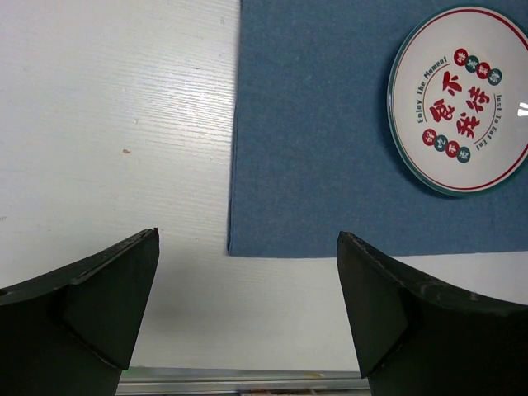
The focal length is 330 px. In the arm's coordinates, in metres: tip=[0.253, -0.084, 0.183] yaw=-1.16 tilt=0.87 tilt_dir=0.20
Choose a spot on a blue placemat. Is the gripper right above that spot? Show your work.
Blue placemat: at (319, 171)
Spot straight below the gripper: (211, 211)
Error right in the image ≈ 0.109 m
Error up in the image ≈ 0.040 m
Image right, in the arm's axes = (cos(yaw), sin(yaw)) = (cos(-1.16), sin(-1.16)) = (0.399, -0.917)
Image up, in the arm's axes = (-sin(yaw), cos(yaw)) = (0.917, 0.399)
Move = error right × image right + error up × image up = 0.109 × (0.399, -0.917) + 0.040 × (0.917, 0.399) = (0.080, -0.084) m
Target = tip + move = (0.253, -0.084) + (0.080, -0.084) = (0.333, -0.168) m
Distance to move = √(0.080² + (-0.084)²) = 0.116 m
Lined up (within 0.02 m)? 0.116 ≥ 0.02, so no
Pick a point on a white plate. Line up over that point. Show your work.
White plate: at (457, 96)
Spot straight below the gripper: (211, 211)
Error right in the image ≈ 0.268 m
Error up in the image ≈ 0.123 m
Image right, in the arm's axes = (cos(yaw), sin(yaw)) = (cos(-1.16), sin(-1.16)) = (0.399, -0.917)
Image up, in the arm's axes = (-sin(yaw), cos(yaw)) = (0.917, 0.399)
Move = error right × image right + error up × image up = 0.268 × (0.399, -0.917) + 0.123 × (0.917, 0.399) = (0.220, -0.197) m
Target = tip + move = (0.253, -0.084) + (0.220, -0.197) = (0.473, -0.281) m
Distance to move = √(0.220² + (-0.197)²) = 0.295 m
Lined up before the move (within 0.02 m)? 0.295 ≥ 0.02, so no
